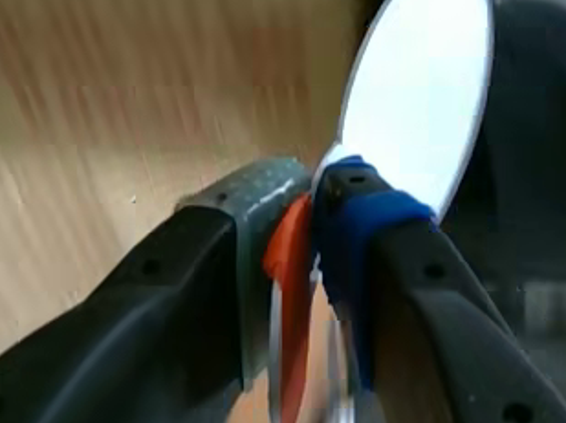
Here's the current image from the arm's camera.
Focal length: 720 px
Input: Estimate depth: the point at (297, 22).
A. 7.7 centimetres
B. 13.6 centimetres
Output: B
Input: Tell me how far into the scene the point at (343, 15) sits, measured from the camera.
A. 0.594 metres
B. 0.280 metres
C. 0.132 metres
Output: C
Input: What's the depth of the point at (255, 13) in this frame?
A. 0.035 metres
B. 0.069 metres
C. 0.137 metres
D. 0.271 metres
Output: C
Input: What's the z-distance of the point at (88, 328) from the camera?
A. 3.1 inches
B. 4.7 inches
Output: A
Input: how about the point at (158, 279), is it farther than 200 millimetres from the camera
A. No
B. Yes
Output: A
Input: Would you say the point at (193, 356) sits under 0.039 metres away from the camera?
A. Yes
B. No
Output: B
